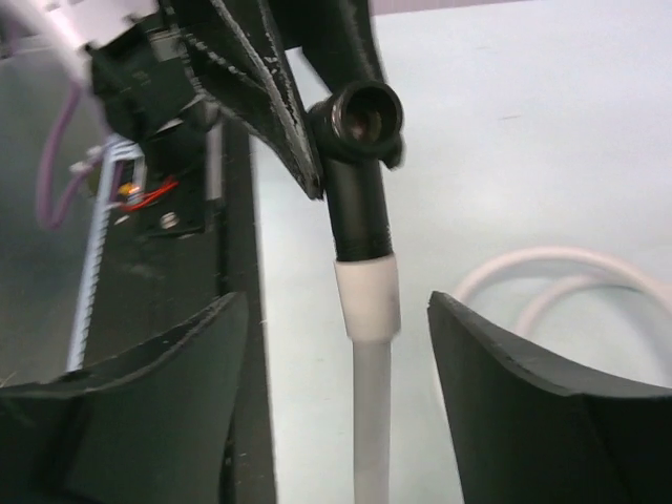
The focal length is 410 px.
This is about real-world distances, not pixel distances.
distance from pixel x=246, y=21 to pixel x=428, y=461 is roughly 307 mm
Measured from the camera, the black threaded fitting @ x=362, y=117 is 126 mm away.
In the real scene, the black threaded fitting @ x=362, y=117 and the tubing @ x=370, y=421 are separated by 106 mm, point to point.
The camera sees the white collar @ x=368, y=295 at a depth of 140 mm.
